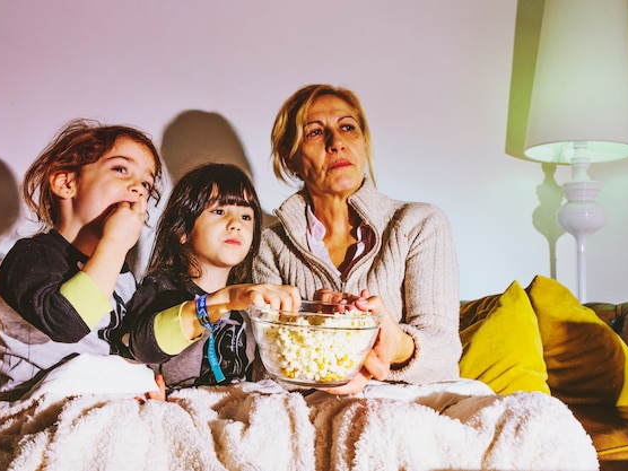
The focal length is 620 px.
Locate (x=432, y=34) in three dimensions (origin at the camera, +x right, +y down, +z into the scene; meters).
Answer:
(0.30, -0.50, 1.57)

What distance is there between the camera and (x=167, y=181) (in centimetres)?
128

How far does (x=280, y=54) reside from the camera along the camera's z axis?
141cm

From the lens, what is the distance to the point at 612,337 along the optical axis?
1438mm

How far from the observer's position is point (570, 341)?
147 centimetres

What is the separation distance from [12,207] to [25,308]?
0.94 feet

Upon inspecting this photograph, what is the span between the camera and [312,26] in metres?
1.45

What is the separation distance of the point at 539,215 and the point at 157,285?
3.45 ft

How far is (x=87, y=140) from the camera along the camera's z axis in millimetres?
1197

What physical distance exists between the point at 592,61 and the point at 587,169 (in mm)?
311

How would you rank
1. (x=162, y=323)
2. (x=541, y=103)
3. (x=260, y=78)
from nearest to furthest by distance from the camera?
(x=162, y=323) → (x=260, y=78) → (x=541, y=103)

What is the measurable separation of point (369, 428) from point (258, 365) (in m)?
0.44

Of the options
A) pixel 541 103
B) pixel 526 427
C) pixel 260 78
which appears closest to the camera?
pixel 526 427

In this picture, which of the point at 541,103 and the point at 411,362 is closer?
the point at 411,362

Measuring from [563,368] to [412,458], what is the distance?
773 millimetres

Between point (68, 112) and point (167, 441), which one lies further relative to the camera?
point (68, 112)

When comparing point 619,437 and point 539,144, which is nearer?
point 619,437

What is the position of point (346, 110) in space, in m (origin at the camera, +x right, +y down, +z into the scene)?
(0.07, -0.28, 1.41)

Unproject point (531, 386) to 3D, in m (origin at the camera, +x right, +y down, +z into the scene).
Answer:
(0.47, 0.33, 1.36)

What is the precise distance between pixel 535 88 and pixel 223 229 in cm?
97

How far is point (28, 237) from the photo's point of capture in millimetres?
1161

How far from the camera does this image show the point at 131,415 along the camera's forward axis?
2.91 feet

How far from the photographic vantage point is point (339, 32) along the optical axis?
1478 millimetres
